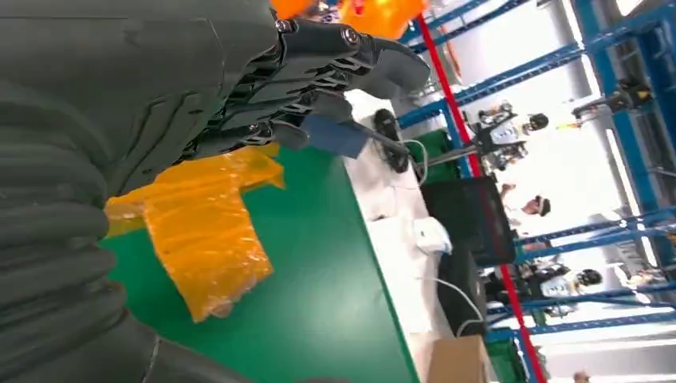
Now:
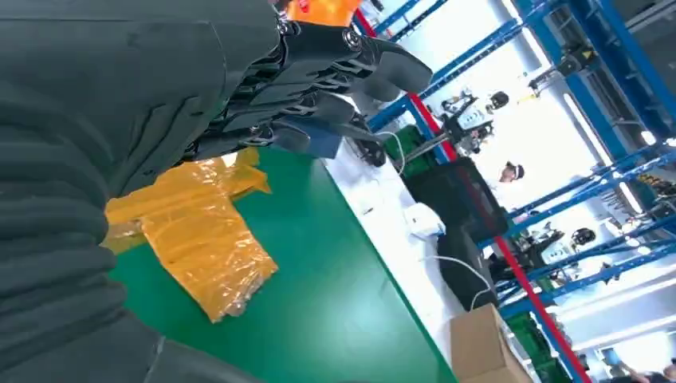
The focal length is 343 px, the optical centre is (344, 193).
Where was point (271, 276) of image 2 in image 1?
[265, 278]
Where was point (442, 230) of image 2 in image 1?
[448, 250]
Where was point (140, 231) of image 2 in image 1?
[141, 215]
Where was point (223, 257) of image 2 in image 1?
[220, 253]
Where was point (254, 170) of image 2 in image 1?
[272, 162]
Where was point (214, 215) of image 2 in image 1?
[220, 207]
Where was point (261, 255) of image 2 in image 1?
[258, 255]
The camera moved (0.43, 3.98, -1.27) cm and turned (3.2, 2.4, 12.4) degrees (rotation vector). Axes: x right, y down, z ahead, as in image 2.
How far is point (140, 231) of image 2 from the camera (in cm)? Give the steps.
Match in image 1: (141, 215)
Lens distortion: small
Corrected for the turn = (141, 215) rotated by (-3.2, -2.4, -12.4) degrees = (131, 281)
Disparity in y = 281 - 231 = 50 px
Pixels from centre = 281 - 193 = 88 px
Depth = (focal length * move down - pixels from centre * move ahead) / disparity = (343 * 3.98 - 88 * (-1.27)) / 50 = (1365.14 - (-111.76)) / 50 = 1476.9 / 50 = 29.5 cm
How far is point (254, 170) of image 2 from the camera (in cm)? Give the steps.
Match in image 1: (272, 162)
Lens distortion: small
Corrected for the turn = (272, 162) rotated by (-3.2, -2.4, -12.4) degrees = (254, 199)
Disparity in y = 199 - 170 = 29 px
Pixels from centre = 199 - 193 = 6 px
Depth = (focal length * move down - pixels from centre * move ahead) / disparity = (343 * 3.98 - 6 * (-1.27)) / 29 = (1365.14 - (-7.62)) / 29 = 1372.76 / 29 = 47.3 cm
